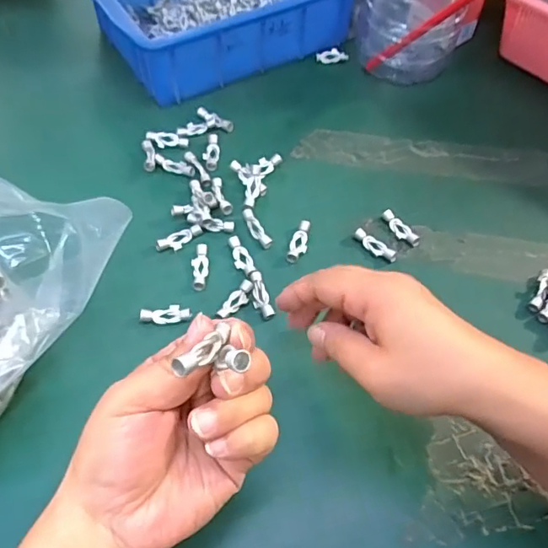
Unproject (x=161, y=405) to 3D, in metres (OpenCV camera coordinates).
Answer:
(-0.048, 0.056, 0.221)

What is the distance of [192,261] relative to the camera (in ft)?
1.290

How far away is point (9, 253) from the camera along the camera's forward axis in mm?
302

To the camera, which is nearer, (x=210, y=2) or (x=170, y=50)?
(x=170, y=50)

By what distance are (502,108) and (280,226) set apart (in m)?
0.271

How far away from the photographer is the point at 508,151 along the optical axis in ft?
1.568

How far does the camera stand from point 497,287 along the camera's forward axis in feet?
1.302

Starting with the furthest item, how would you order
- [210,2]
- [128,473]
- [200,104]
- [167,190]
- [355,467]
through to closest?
[210,2], [200,104], [167,190], [355,467], [128,473]

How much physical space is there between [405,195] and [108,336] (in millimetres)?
262

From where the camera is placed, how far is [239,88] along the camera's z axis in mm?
507

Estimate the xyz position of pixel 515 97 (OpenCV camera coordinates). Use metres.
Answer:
(0.241, -0.176, 0.517)

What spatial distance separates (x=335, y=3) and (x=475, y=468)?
0.433 meters

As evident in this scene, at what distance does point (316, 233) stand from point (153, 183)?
0.475 ft

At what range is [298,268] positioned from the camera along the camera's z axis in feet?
1.298

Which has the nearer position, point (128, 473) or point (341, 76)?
point (128, 473)

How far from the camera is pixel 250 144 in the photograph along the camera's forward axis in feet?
1.529

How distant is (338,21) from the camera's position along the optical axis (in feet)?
1.727

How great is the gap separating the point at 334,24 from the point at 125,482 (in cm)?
47.7

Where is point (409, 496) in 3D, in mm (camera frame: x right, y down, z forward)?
(81, 133, 309)

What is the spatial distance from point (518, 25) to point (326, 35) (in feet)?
0.604

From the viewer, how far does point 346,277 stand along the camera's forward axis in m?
0.280

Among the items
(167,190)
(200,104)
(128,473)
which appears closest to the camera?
(128,473)

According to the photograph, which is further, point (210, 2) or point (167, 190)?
point (210, 2)
